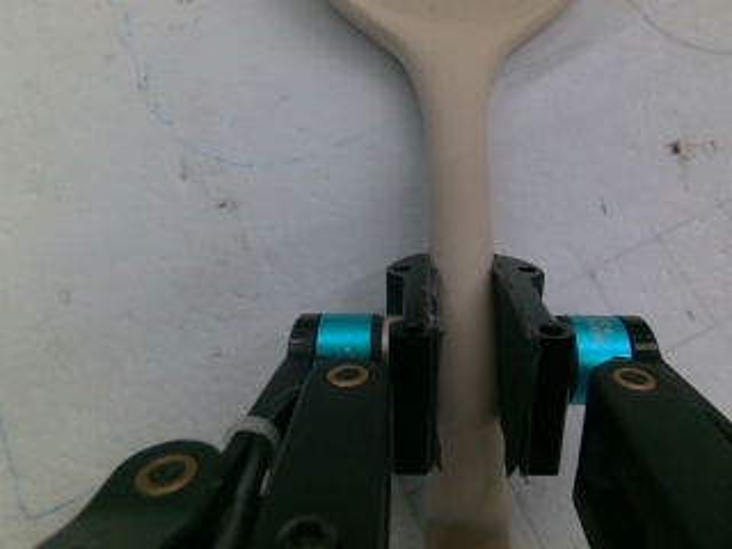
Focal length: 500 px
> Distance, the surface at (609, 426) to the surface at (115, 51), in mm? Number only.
153
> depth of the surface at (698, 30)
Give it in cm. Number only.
13.2
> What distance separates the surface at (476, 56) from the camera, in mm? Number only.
116
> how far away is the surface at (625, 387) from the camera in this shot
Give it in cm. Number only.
6.5
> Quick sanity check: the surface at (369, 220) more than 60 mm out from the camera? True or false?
true
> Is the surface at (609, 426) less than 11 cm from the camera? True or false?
true
